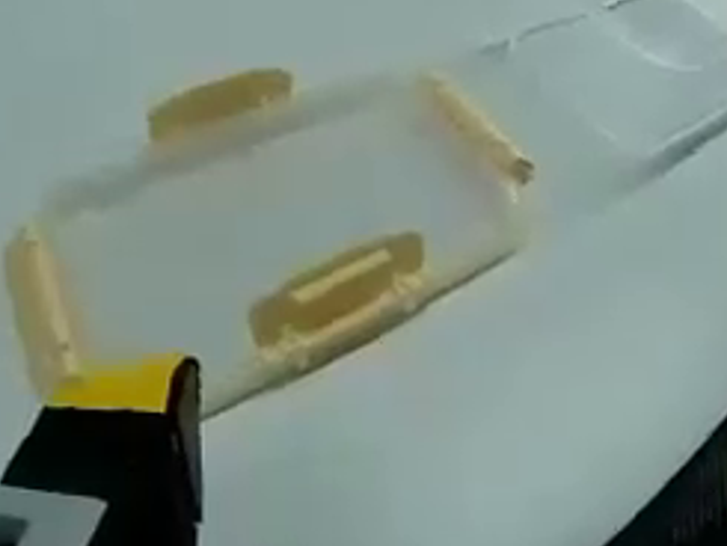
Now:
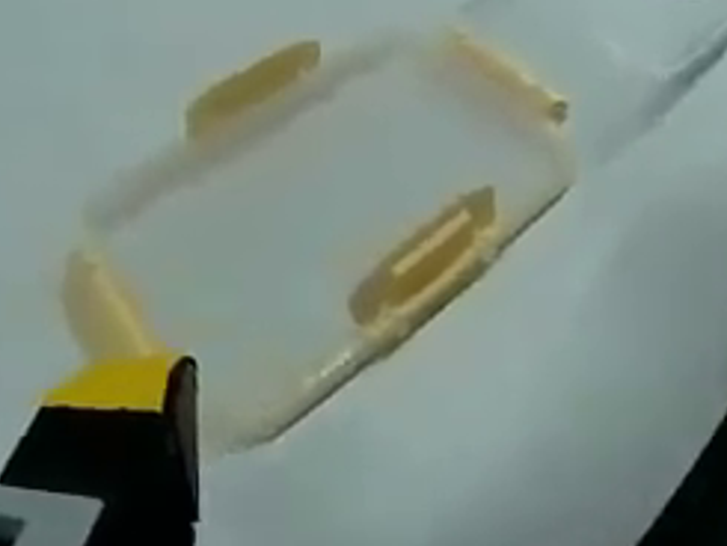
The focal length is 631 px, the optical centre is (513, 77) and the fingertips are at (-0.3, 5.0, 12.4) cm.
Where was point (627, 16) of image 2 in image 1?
[619, 85]
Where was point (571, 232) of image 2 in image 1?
[510, 293]
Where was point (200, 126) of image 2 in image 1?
[162, 132]
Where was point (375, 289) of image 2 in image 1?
[276, 310]
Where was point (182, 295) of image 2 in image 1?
[112, 287]
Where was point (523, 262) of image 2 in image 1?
[451, 315]
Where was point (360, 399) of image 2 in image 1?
[255, 422]
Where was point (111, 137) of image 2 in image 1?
[87, 133]
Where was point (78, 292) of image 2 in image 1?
[18, 267]
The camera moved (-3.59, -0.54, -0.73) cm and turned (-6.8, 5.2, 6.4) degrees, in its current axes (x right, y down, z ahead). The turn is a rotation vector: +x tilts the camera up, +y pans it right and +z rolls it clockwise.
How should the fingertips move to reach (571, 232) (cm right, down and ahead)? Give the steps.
Match in image 1: (510, 293)
Lens distortion: small
With the camera's turn undone = (510, 293) rotated by (6.8, -5.2, -6.4) degrees = (473, 215)
Shift in x = 473 - 571 = -98 px
Pixels from centre = 473 - 513 = -40 px
Depth = (focal length · move right - pixels from centre · move ahead) / shift = (631 · (-3.59) - (-40) · (-0.73)) / (-98) = (-2265.29 - 29.2) / (-98) = -2294.49 / (-98) = 23.4 cm
Right of the camera = (x - centre x) · depth / focal length = (571 - 513) · 23.4 / 631 = 2.2 cm
Down from the camera = (y - centre y) · depth / focal length = (232 - 77) · 23.4 / 631 = 5.7 cm
From the fingertips = (right, down, depth) - fingertips = (2.2, 5.7, 23.4) - (-0.3, 5.0, 12.4) = (2.5, 0.7, 11.0) cm
Between the fingers? no
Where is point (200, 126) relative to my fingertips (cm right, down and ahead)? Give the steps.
Match in image 1: (162, 132)
Lens distortion: too large to triangulate
Depth ≈ 21.0 cm
Right of the camera ≈ -11.5 cm
Down from the camera ≈ 1.8 cm
From the fingertips = (right, down, depth) - fingertips = (-11.5, 1.8, 21.0) - (-0.3, 5.0, 12.4) = (-11.2, -3.2, 8.6) cm
Between the fingers? no
